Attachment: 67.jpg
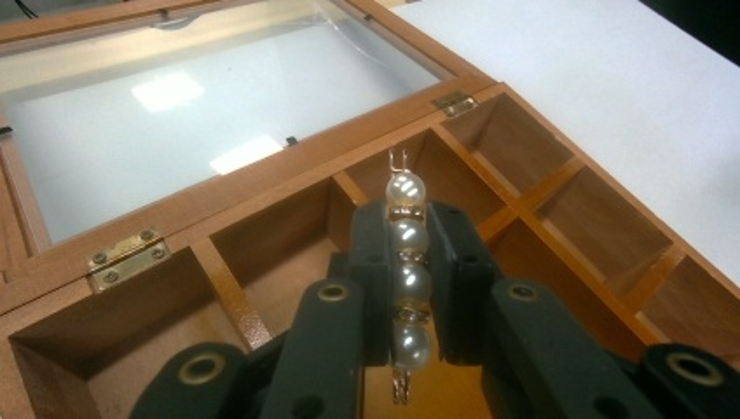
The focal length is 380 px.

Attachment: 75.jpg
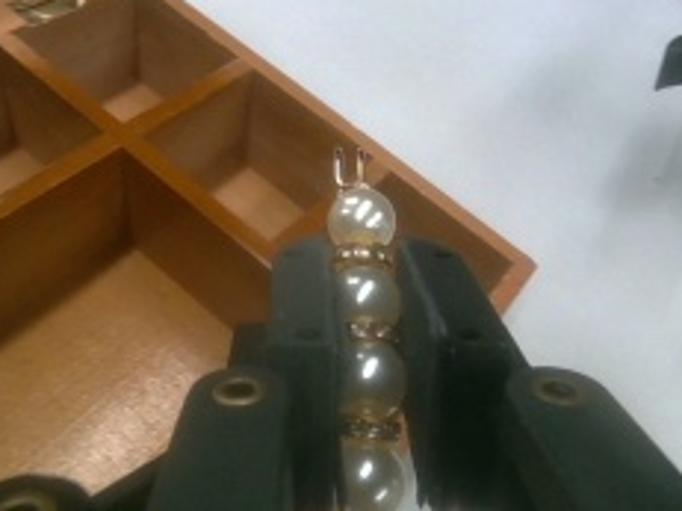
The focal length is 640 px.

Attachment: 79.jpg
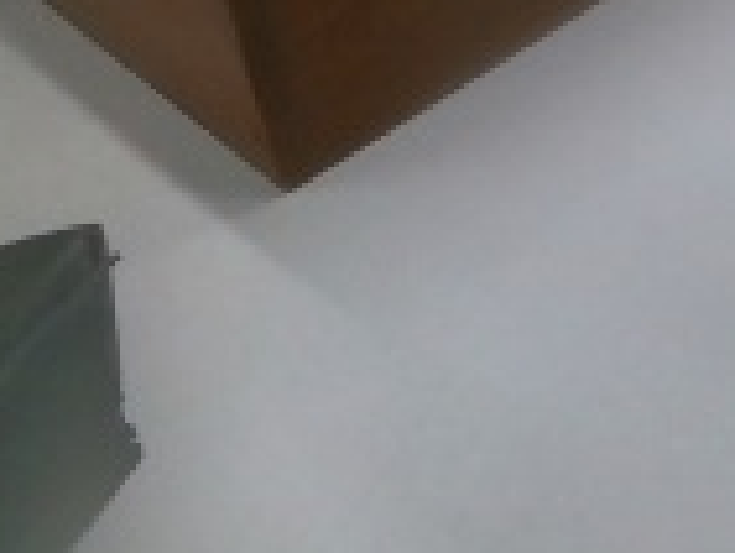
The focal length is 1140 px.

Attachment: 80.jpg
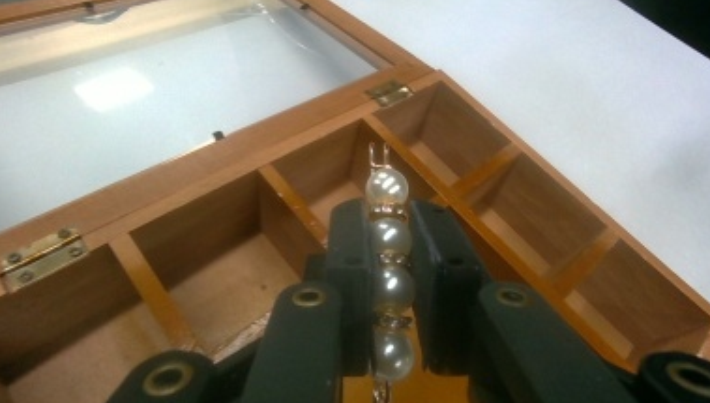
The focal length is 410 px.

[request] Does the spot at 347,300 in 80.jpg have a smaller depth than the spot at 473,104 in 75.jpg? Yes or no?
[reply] yes
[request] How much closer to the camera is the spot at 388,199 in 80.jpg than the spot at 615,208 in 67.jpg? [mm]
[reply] 101mm
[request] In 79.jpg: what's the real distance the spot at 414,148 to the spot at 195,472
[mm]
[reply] 79mm
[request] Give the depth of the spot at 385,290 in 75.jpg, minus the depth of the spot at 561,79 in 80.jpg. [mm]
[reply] -264mm
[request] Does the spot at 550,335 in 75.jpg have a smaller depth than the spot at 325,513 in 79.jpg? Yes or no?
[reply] no
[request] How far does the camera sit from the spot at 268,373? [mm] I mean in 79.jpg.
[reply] 188mm
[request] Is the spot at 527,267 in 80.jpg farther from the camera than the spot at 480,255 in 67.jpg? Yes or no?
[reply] yes
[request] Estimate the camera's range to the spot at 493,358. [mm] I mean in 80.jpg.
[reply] 63mm
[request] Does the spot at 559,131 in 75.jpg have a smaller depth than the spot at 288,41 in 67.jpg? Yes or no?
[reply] no
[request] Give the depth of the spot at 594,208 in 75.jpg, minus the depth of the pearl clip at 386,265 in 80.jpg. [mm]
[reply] 237mm
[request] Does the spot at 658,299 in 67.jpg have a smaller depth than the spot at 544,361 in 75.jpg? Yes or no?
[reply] yes
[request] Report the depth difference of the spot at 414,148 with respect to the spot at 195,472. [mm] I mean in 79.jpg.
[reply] 46mm
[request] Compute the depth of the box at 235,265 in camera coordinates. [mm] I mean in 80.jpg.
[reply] 203mm
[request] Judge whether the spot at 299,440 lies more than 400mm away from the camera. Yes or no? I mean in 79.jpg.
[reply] no
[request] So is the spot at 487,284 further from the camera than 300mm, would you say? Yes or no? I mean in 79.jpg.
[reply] no
